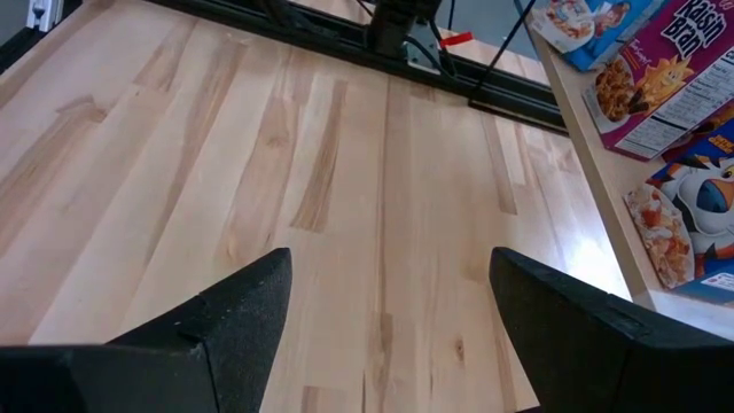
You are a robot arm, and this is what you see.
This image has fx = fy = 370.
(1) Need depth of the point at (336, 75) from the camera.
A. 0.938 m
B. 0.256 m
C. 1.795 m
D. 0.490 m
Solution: D
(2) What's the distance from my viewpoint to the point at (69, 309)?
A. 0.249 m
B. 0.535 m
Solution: A
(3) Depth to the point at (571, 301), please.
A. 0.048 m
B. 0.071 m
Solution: B
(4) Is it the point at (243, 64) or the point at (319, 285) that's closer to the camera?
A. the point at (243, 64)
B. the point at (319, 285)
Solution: B
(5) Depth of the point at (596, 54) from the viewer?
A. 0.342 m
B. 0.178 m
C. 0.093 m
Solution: A
